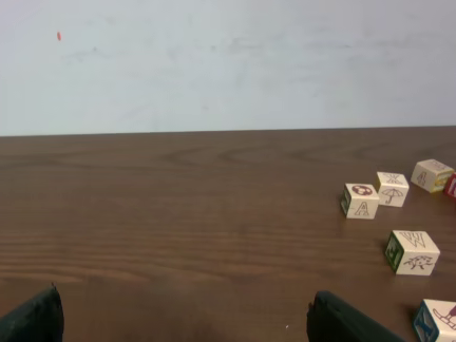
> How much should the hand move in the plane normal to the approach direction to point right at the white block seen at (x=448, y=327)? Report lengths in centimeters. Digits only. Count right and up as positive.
[18.4, -12.1]
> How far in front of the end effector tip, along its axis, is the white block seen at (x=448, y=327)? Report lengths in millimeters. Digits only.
99
